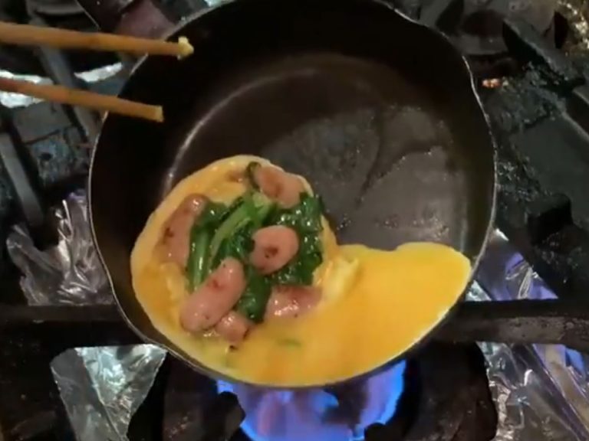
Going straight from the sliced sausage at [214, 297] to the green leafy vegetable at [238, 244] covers 33 millimetres.
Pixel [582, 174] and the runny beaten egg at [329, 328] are 168 millimetres apart.
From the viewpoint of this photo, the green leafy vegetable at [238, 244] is 708 millimetres away.
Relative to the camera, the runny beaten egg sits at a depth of 697 millimetres.
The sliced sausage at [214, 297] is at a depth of 690 millimetres.
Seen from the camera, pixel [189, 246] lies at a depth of 719 millimetres.
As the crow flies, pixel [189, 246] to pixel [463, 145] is 156 millimetres.
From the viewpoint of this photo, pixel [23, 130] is 809 millimetres away.
